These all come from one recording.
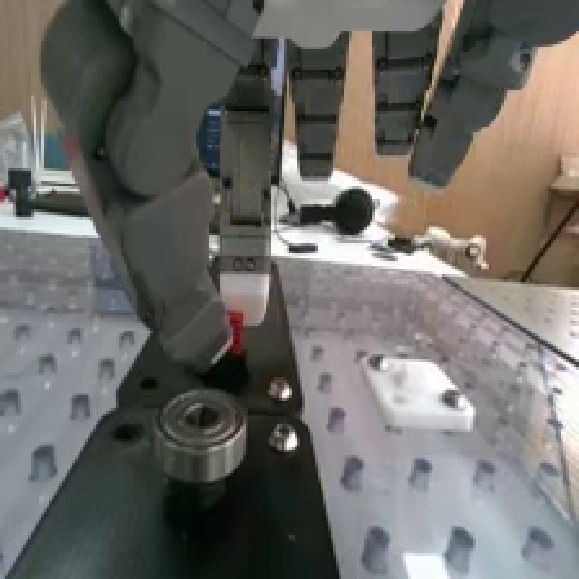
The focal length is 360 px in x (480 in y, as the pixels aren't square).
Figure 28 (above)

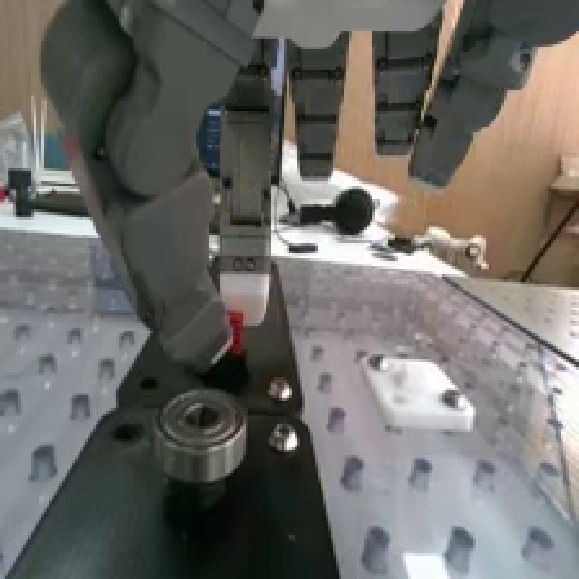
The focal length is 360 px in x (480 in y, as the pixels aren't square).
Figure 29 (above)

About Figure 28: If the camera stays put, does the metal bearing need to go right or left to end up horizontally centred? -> right
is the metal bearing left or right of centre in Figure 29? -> left
